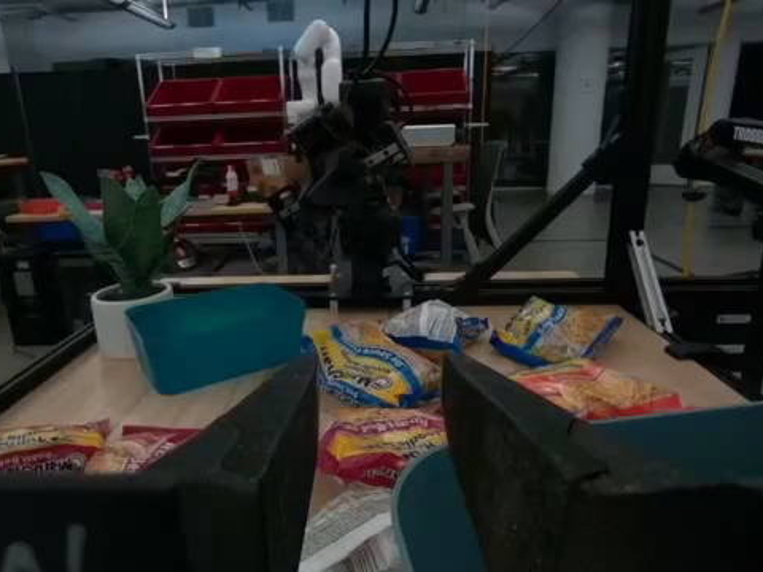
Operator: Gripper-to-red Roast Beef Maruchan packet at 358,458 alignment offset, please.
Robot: To face the red Roast Beef Maruchan packet at 358,458 head-on, the hand should translate 0 millimetres to the left and 159 millimetres down.
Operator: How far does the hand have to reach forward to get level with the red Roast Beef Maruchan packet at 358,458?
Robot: Measured along the approach axis, the fingertips are short of the red Roast Beef Maruchan packet at 358,458 by 178 millimetres.
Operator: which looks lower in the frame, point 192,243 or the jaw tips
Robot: The jaw tips are lower in the frame.
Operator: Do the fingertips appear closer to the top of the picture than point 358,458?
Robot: Yes.
